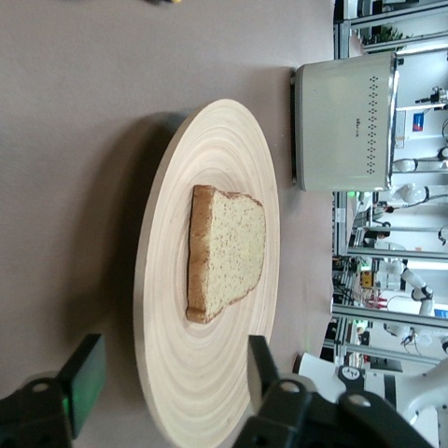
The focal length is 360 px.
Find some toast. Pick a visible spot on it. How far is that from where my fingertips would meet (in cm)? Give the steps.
Where the fingertips would meet: pixel (175, 364), depth ~ 16.4 cm
Toast: pixel (228, 249), depth ~ 33.9 cm
Forward = object depth - fingertip depth = 33.9 - 16.4 = 17.5 cm
Right of the fingertips ~ 3.9 cm
Down from the fingertips ~ -4.2 cm
Distance = sqrt(forward**2 + right**2 + down**2) = sqrt(17.5**2 + 3.9**2 + (-4.2)**2) = 18.4 cm
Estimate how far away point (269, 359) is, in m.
0.14
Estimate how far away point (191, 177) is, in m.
0.30
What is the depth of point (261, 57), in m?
0.53
